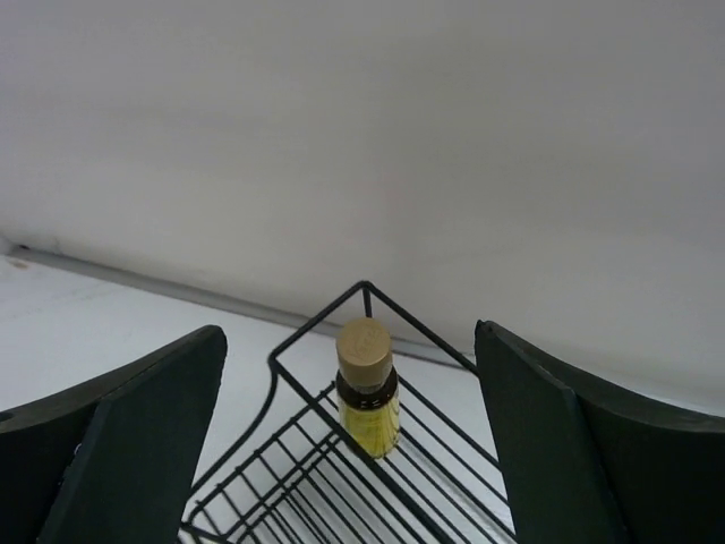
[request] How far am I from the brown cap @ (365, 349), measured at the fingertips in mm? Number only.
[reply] 74
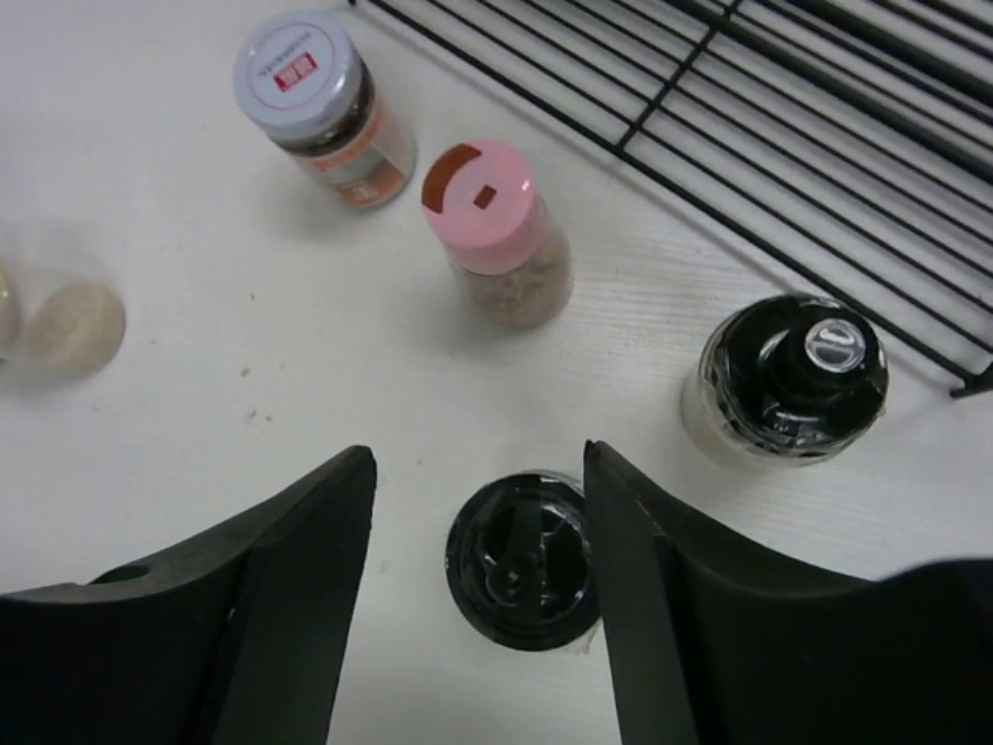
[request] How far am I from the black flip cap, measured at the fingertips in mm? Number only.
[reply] 71
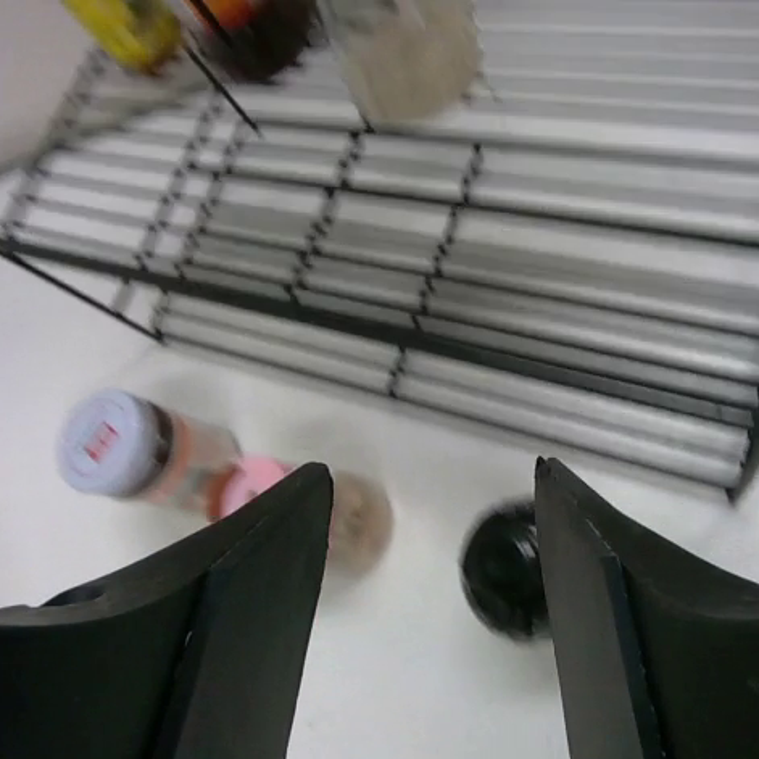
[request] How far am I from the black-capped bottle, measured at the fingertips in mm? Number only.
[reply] 108
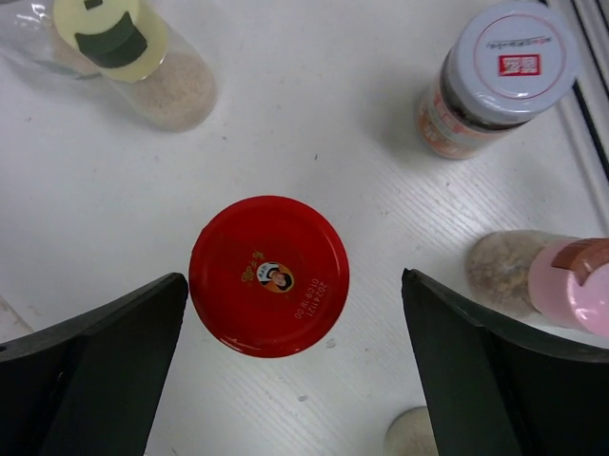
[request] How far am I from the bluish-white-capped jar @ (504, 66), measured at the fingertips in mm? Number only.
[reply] 156
